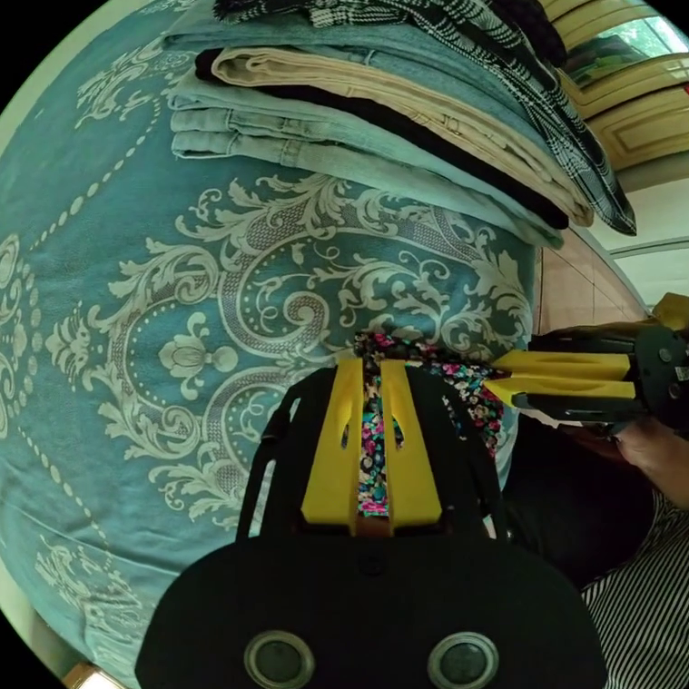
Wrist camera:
Looking at pixel (510, 313) and pixel (250, 399), the camera sits closer to pixel (250, 399).
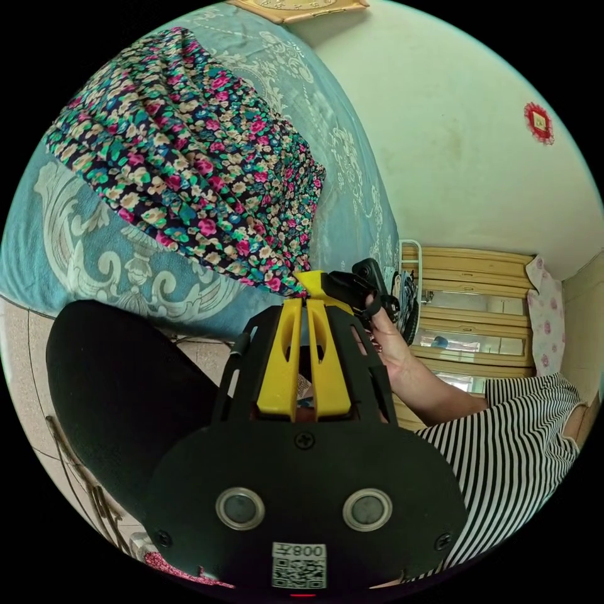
Looking at pixel (232, 179) and pixel (394, 183), the camera sits closer to pixel (232, 179).
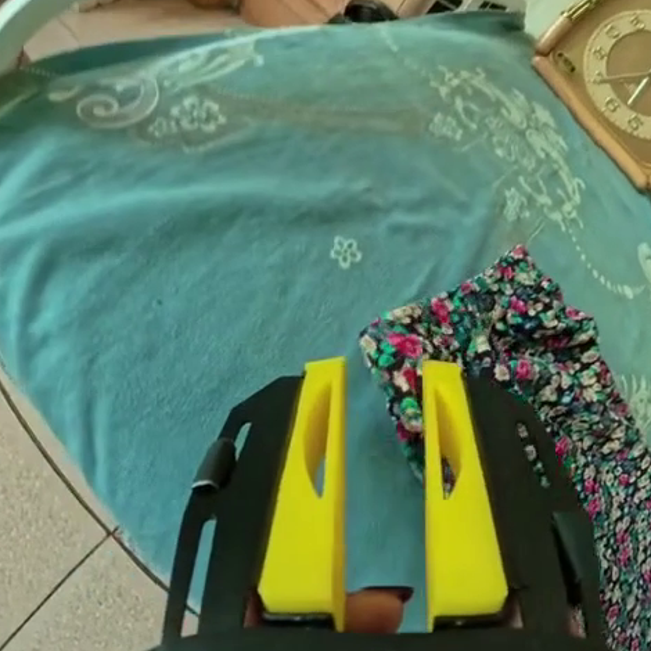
Looking at pixel (90, 388) and pixel (615, 434), the camera sits closer to pixel (90, 388).
